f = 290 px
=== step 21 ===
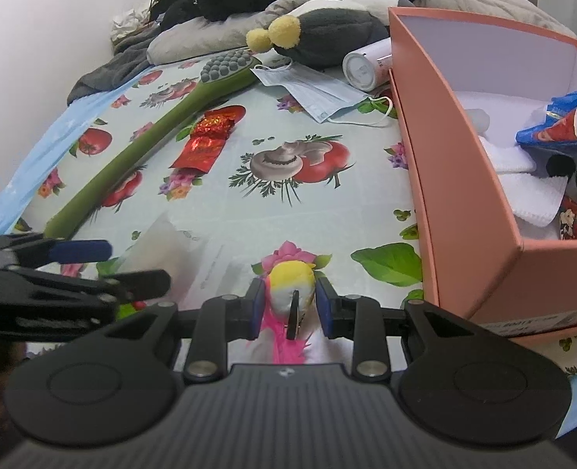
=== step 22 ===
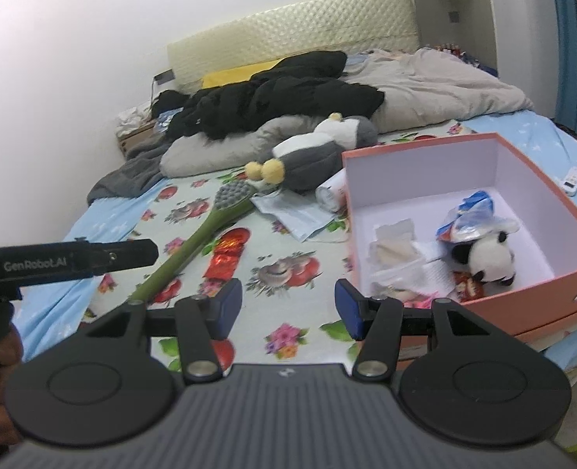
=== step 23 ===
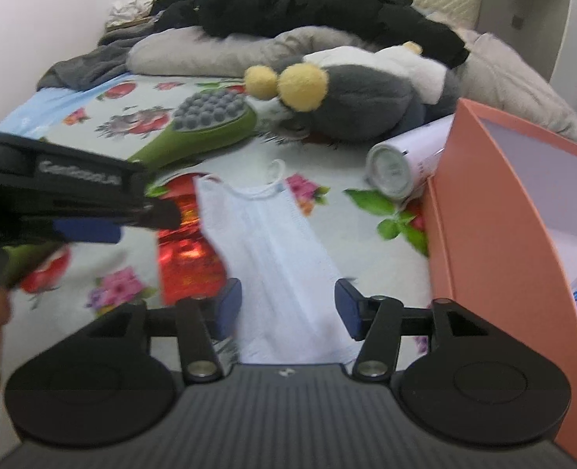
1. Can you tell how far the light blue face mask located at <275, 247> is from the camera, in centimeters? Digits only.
23.1
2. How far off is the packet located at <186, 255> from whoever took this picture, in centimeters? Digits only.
22.0
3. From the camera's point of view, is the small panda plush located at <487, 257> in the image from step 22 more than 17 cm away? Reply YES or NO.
YES
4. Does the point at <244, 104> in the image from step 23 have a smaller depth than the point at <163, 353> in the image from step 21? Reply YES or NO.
NO
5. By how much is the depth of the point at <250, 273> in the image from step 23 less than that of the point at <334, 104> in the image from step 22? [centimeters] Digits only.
48.4
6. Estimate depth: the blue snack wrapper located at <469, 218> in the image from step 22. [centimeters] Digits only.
28.8
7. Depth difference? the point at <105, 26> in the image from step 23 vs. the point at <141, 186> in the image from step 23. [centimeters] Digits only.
104.1
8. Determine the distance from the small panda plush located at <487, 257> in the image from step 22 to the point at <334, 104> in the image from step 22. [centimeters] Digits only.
56.9
